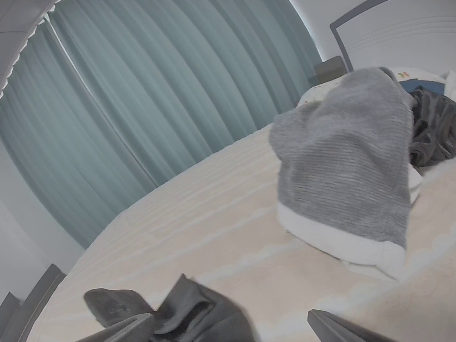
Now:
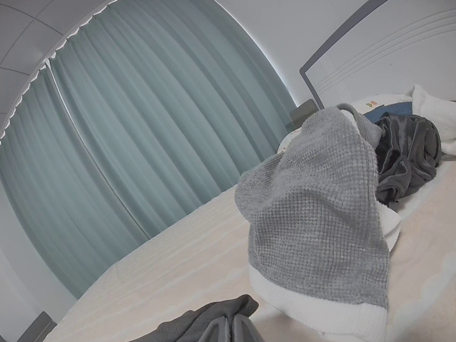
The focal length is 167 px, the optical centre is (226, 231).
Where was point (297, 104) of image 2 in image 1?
[323, 59]
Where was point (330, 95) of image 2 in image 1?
[360, 55]
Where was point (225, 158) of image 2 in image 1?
[241, 106]
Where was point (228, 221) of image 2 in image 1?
[247, 168]
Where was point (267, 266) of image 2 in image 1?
[300, 202]
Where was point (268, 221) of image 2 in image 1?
[308, 158]
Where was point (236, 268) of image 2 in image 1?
[261, 208]
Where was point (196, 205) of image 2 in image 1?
[207, 154]
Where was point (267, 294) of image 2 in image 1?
[297, 228]
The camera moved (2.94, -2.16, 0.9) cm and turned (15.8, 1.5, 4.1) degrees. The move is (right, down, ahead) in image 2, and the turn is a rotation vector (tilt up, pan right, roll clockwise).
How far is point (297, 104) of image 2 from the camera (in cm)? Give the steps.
In image 1: (323, 59)
Lens distortion: too large to triangulate
Estimated depth ≈ 109.3 cm
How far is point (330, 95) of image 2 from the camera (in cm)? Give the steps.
In image 1: (360, 55)
Lens distortion: too large to triangulate
Estimated depth ≈ 75.0 cm
